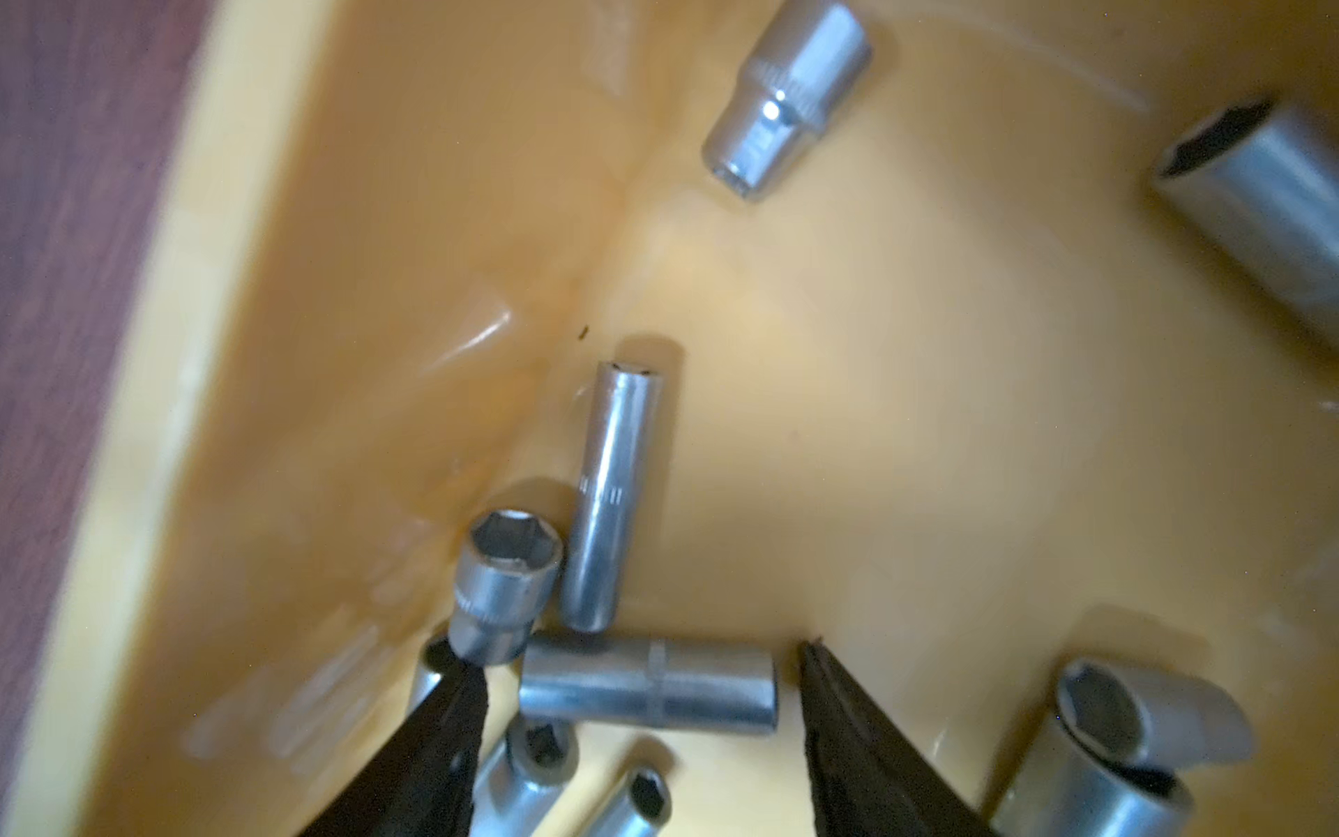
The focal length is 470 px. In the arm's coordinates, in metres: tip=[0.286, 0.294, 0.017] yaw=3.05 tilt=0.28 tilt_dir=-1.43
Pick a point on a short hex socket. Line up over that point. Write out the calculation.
Short hex socket: at (507, 587)
Where the gripper would land: (655, 681)
Gap right in the picture: about -0.026 m
Gap up in the picture: about 0.024 m
Picture right, in the arm's axes = (cos(yaw), sin(yaw)) = (cos(3.05), sin(3.05)) = (-0.996, 0.091)
Picture up, in the arm's axes = (-sin(yaw), cos(yaw)) = (-0.091, -0.996)
Move = gap right * picture right + gap up * picture up = -0.026 * (-0.996, 0.091) + 0.024 * (-0.091, -0.996) = (0.024, -0.026) m
New position = tip + move = (0.286, 0.294) + (0.024, -0.026) = (0.310, 0.268) m
Distance to move = sqrt(0.024^2 + (-0.026)^2) = 0.035 m
Lined up to begin with (within 0.02 m)? 0.035 >= 0.02, so no
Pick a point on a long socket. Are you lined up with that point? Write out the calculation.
Long socket: at (648, 684)
Where the gripper would land: (655, 681)
Gap right in the picture: about -0.001 m
Gap up in the picture: about 0.004 m
Picture right, in the arm's axes = (cos(yaw), sin(yaw)) = (cos(3.05), sin(3.05)) = (-0.996, 0.091)
Picture up, in the arm's axes = (-sin(yaw), cos(yaw)) = (-0.091, -0.996)
Move = gap right * picture right + gap up * picture up = -0.001 * (-0.996, 0.091) + 0.004 * (-0.091, -0.996) = (0.001, -0.004) m
New position = tip + move = (0.286, 0.294) + (0.001, -0.004) = (0.287, 0.290) m
Distance to move = sqrt(0.001^2 + (-0.004)^2) = 0.004 m
Lined up (within 0.02 m)? 0.004 < 0.02, so yes
